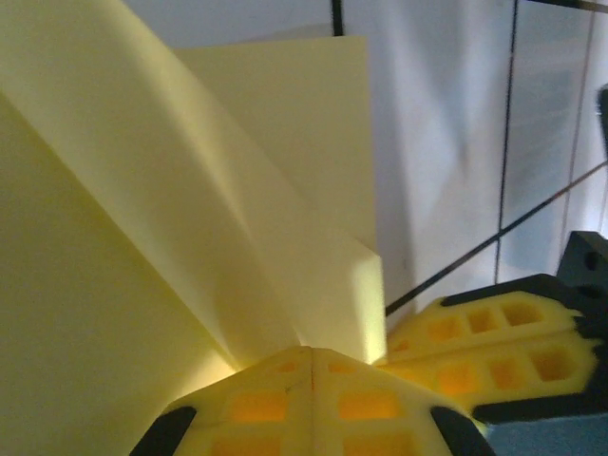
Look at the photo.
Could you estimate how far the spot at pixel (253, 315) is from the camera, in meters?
~0.09 meters
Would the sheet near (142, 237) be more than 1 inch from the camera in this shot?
Yes
